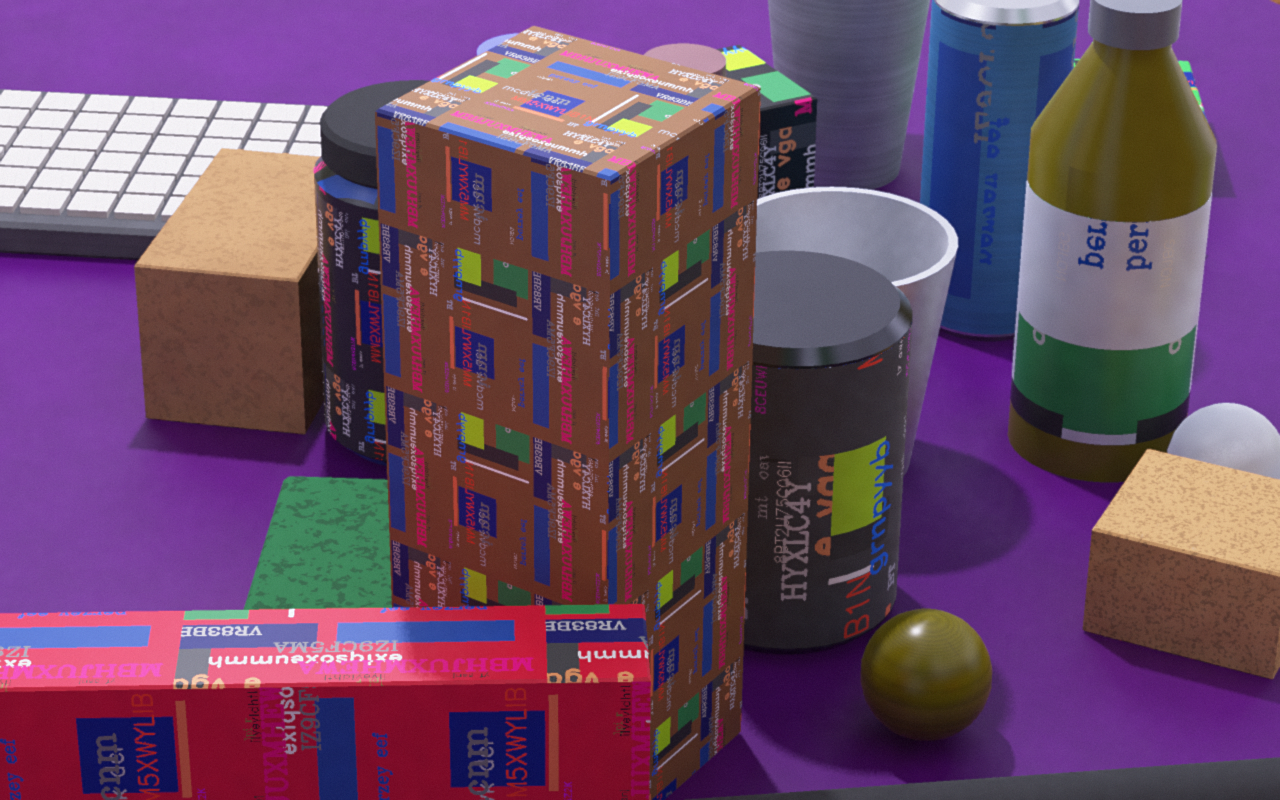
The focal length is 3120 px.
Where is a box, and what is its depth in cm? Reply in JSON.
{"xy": [235, 299], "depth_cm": 108.4}
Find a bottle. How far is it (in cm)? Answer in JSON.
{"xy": [1112, 252], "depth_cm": 104.0}
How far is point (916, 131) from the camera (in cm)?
134.2
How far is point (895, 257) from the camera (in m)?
1.087
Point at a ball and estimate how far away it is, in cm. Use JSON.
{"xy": [926, 674], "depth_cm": 92.3}
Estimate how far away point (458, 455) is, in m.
0.864
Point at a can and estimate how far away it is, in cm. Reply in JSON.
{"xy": [988, 142], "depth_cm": 113.0}
